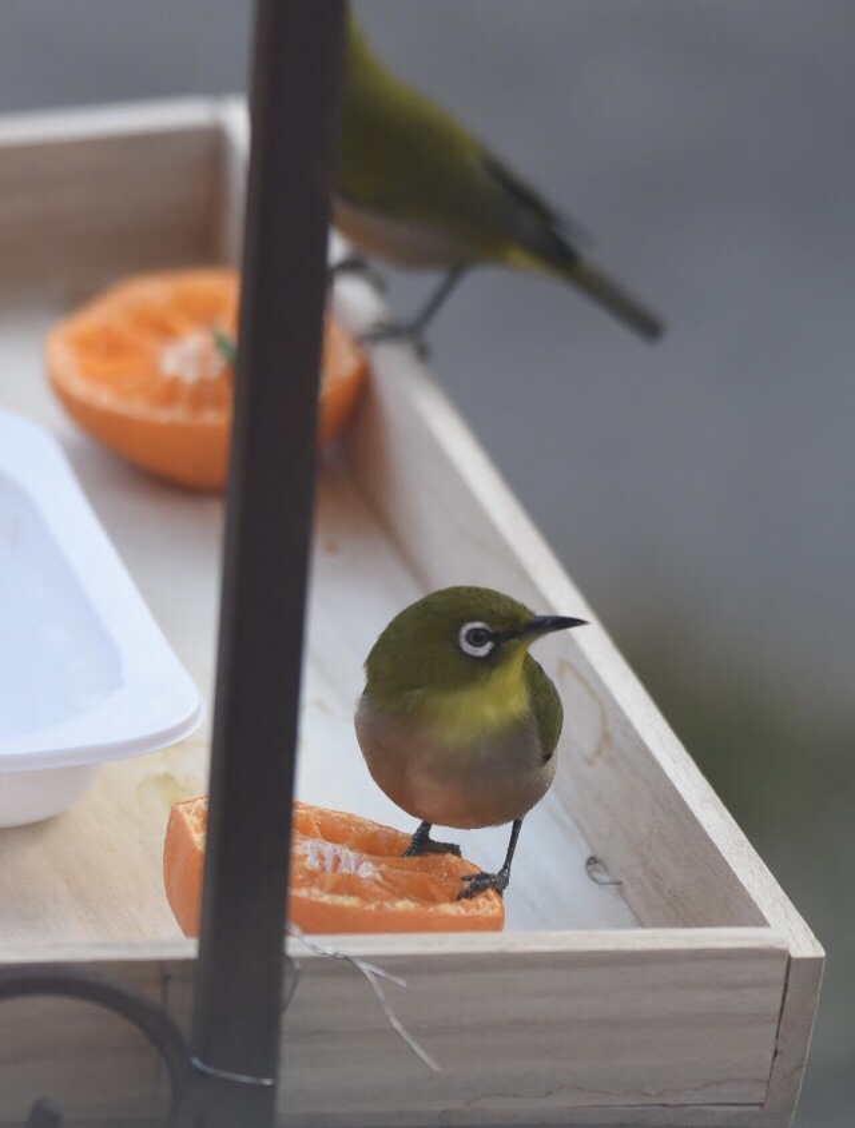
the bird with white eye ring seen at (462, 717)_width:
0.041 metres.
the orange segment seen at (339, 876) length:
0.066 metres.
